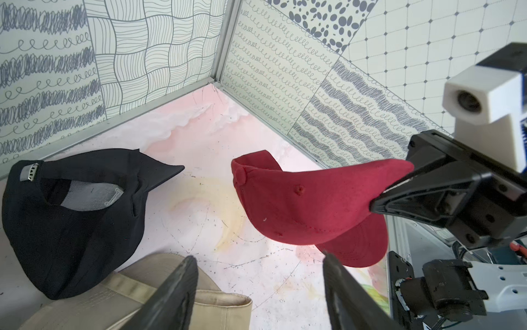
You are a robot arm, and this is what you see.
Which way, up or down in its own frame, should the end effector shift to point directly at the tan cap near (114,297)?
down
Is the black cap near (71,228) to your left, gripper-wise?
Yes.
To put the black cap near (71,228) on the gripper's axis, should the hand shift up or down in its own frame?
down
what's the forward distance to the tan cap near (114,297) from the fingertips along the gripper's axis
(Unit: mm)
70
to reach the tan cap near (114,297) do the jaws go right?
No.
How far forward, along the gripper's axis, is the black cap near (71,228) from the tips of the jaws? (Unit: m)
0.111
